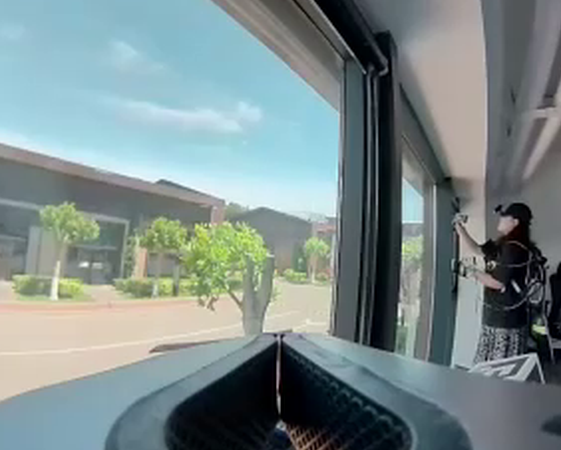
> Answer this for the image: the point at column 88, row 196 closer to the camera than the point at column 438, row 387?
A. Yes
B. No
B
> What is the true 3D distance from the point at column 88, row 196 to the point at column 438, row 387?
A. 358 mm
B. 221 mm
A
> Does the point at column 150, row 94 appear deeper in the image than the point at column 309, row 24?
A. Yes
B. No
B
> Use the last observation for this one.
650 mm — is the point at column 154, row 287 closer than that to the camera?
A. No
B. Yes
B
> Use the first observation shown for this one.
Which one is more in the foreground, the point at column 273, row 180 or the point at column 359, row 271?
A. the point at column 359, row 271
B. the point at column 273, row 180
B
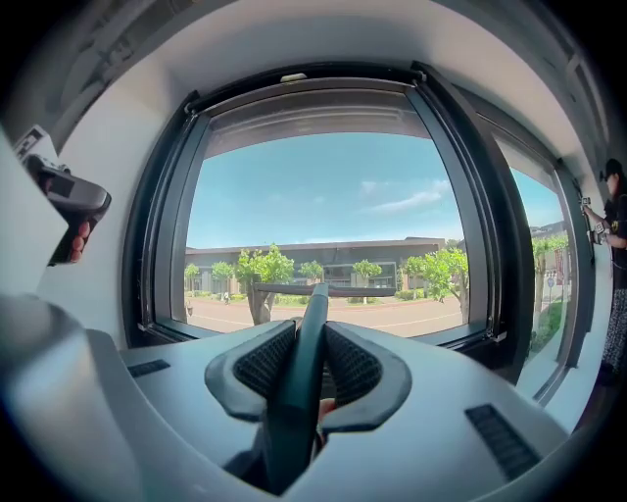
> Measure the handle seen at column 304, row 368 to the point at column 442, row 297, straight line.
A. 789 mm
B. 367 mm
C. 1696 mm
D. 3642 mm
B
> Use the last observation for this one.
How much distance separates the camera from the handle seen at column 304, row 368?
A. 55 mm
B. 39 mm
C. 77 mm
C
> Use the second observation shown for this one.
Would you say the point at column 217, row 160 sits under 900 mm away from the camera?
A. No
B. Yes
B
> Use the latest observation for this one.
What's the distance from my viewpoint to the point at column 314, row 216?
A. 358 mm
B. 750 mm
A
